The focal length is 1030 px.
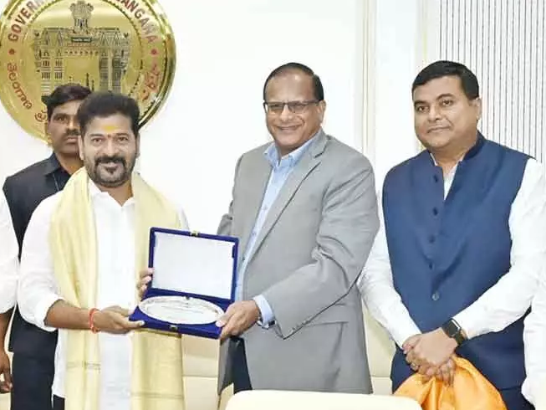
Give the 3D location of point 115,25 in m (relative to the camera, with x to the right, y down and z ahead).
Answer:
(-0.76, -0.87, 5.07)

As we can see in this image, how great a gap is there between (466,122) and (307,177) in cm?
56

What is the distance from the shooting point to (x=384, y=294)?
3382mm

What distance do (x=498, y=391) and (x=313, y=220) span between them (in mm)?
823

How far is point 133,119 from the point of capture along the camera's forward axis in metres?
3.36

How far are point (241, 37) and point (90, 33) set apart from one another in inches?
28.7

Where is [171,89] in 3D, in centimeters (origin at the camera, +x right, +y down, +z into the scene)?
(-50, -56, 512)

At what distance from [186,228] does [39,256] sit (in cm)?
50

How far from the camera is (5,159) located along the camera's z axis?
5.12 m

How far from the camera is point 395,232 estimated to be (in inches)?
135

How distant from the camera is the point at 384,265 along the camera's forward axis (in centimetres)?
347

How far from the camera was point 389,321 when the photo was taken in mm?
3313

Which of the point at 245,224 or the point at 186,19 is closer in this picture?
the point at 245,224

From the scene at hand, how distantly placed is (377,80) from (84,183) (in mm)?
2065

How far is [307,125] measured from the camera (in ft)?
11.3

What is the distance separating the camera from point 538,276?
3.22 m

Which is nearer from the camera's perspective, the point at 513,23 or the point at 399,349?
the point at 399,349

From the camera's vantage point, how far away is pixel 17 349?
361cm

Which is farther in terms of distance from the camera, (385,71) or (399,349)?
(385,71)

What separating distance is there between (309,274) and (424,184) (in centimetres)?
50

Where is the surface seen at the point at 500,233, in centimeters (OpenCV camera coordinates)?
(74, 9, 332)
